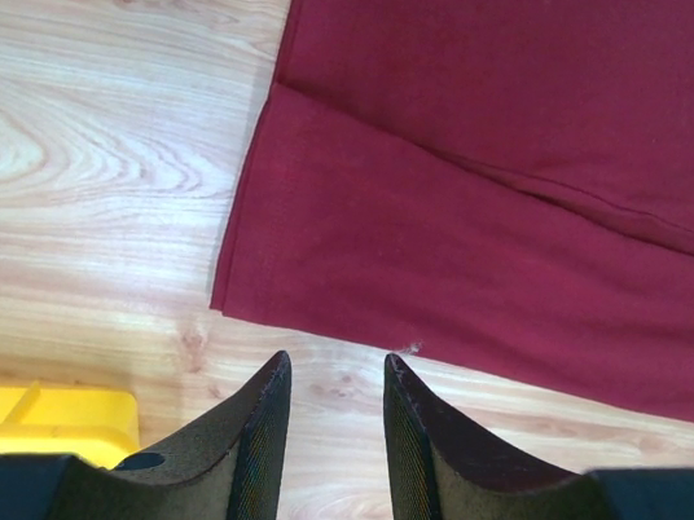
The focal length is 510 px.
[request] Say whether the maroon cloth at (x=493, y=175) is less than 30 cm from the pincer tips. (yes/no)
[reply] yes
